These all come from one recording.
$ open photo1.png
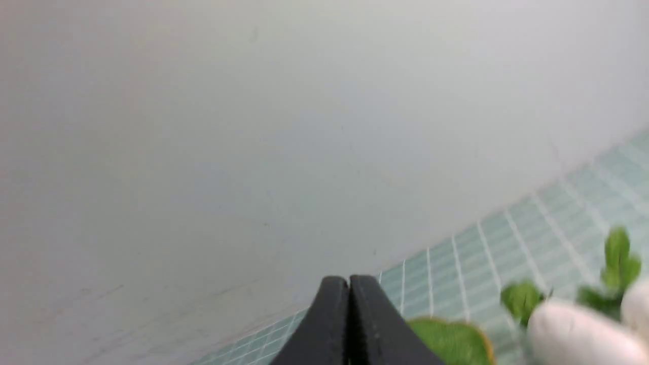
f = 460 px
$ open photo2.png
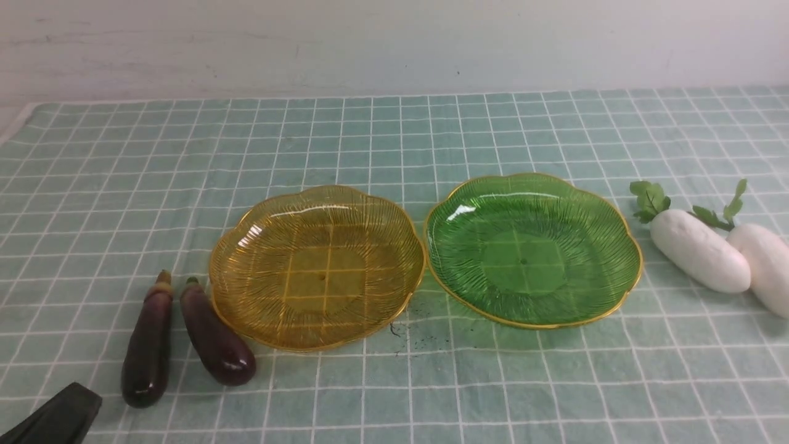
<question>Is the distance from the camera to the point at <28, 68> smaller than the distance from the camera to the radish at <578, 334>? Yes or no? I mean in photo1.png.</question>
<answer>no</answer>
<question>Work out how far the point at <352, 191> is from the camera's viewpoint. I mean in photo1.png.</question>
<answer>approximately 78.9cm</answer>
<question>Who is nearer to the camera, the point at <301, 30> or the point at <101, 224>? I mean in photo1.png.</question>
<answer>the point at <301, 30></answer>
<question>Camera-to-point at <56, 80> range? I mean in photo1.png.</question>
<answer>approximately 70.6cm</answer>
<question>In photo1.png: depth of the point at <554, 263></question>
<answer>approximately 62.9cm</answer>
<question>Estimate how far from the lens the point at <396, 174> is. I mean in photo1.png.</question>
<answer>approximately 77.0cm</answer>
